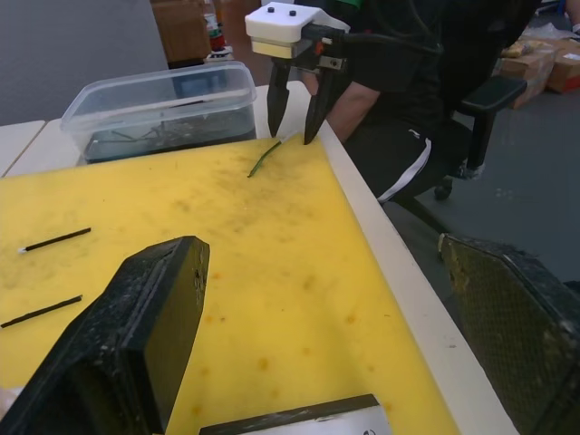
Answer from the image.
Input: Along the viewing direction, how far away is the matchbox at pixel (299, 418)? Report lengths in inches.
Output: That's 6.2 in.
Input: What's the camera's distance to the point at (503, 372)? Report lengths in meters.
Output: 0.072 m, roughly.
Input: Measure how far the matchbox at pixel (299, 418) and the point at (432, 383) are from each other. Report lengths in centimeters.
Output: roughly 6.6 cm
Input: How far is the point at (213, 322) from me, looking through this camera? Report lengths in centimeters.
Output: About 20.7 cm from the camera.
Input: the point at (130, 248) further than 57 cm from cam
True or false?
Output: false
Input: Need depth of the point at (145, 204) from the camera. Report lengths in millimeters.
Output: I'd say 301 mm.
